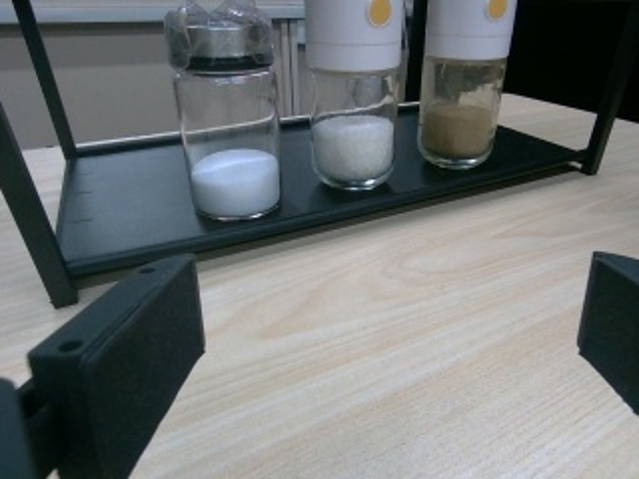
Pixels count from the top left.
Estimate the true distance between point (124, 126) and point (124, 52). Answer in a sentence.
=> The real-world distance between point (124, 126) and point (124, 52) is approximately 23.8 cm.
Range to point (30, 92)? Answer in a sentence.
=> The photo places point (30, 92) at a depth of 138.3 cm.
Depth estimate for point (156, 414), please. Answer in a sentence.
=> The distance from the camera to point (156, 414) is 8.2 cm.
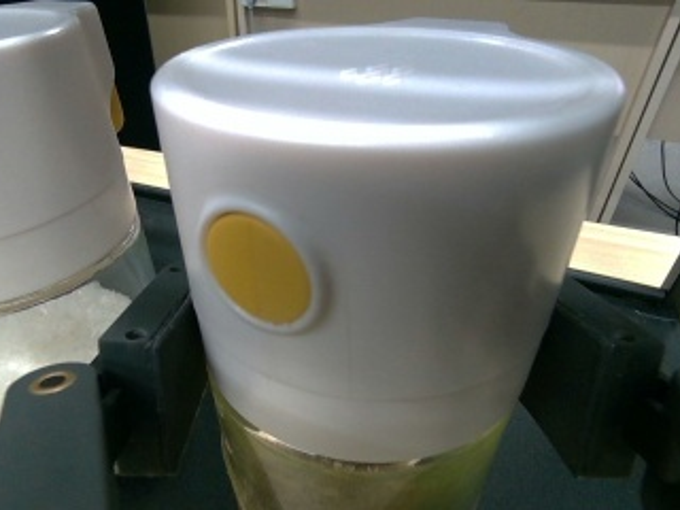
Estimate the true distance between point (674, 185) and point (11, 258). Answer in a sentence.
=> The real-world distance between point (674, 185) and point (11, 258) is approximately 206.6 cm.
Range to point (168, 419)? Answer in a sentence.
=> The photo places point (168, 419) at a depth of 6.7 cm.
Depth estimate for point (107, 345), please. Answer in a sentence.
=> The distance from the camera to point (107, 345) is 6.3 cm.
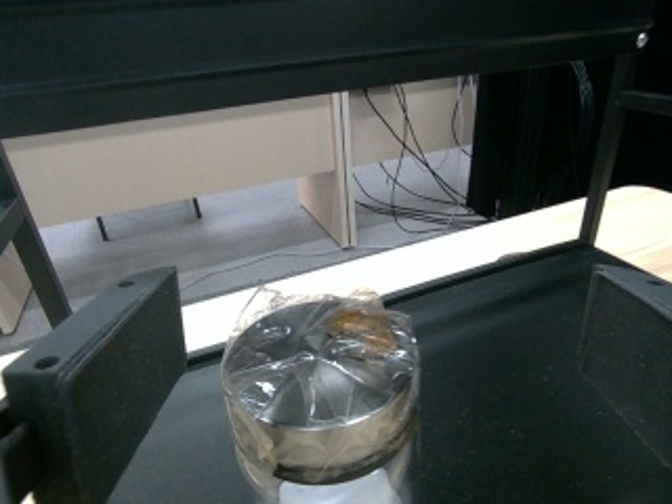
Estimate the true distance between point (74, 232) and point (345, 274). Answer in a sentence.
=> The real-world distance between point (74, 232) and point (345, 274) is approximately 216.0 cm.
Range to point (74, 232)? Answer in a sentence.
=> The photo places point (74, 232) at a depth of 216.1 cm.
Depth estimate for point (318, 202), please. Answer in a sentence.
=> The distance from the camera to point (318, 202) is 200.6 cm.
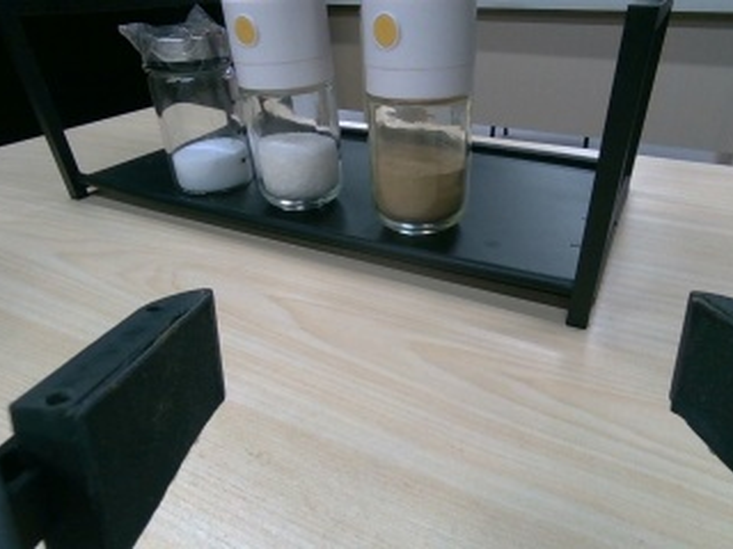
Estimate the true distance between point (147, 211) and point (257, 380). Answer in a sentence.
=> The real-world distance between point (147, 211) and point (257, 380) is approximately 22.3 cm.
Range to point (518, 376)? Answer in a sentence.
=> The photo places point (518, 376) at a depth of 21.2 cm.
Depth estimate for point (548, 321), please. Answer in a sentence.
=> The distance from the camera to point (548, 321) is 24.4 cm.
